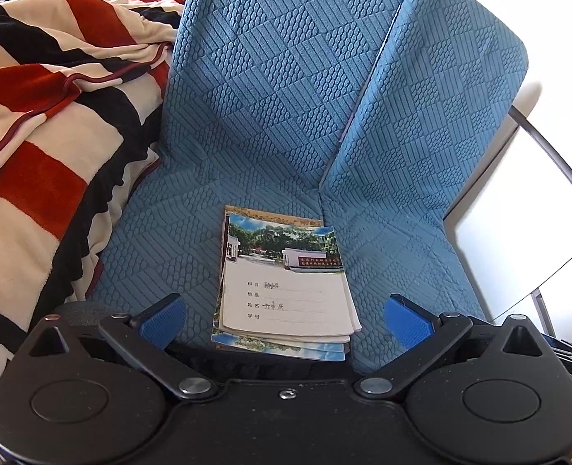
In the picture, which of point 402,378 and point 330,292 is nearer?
point 402,378

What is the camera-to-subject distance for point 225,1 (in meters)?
0.402

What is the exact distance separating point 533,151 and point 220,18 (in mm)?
751

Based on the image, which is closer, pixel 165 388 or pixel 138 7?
pixel 165 388

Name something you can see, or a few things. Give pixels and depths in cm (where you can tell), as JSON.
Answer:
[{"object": "curved grey rail", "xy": [557, 159]}, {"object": "blue textured sofa", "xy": [271, 97], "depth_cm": 53.1}]

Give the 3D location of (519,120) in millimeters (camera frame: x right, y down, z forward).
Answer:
(611, -290, 602)

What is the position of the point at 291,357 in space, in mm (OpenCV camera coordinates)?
(7, 156, 366)

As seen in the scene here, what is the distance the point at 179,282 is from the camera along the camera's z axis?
0.418 meters

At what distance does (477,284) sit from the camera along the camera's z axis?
0.706m

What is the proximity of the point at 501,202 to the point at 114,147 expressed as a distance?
84.9cm

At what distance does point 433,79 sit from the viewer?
1.631ft

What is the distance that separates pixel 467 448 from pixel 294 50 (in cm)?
55.9

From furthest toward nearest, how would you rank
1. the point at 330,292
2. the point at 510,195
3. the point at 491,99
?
1. the point at 510,195
2. the point at 491,99
3. the point at 330,292

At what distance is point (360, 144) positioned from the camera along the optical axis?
0.578 m

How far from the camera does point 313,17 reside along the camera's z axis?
432mm

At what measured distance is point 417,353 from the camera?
7.4 cm

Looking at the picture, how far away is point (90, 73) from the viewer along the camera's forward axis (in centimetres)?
36.2

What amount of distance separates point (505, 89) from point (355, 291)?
554 mm
